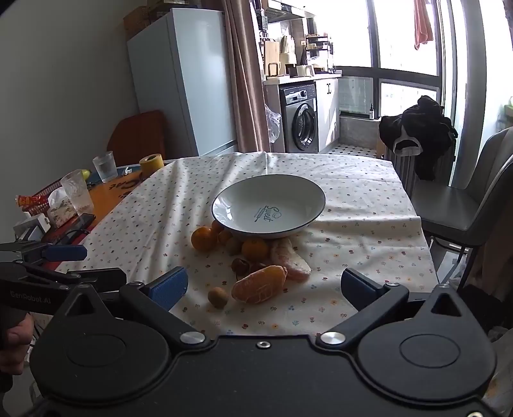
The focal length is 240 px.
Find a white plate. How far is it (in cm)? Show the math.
Pixel: (275, 206)
Edge pixels: (212, 206), (324, 206)
Size in the image = 324 - 212 = 112 px
Physical size ≈ 20.4 cm
Distance = focal length · physical size / size in the image = 240 · 20.4 / 112 = 43.7 cm
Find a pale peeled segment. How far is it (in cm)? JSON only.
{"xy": [284, 255], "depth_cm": 34.0}
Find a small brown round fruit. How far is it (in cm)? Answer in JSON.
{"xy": [218, 297], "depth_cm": 29.1}
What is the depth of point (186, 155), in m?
1.299
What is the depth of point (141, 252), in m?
0.405
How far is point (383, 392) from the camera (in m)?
0.034
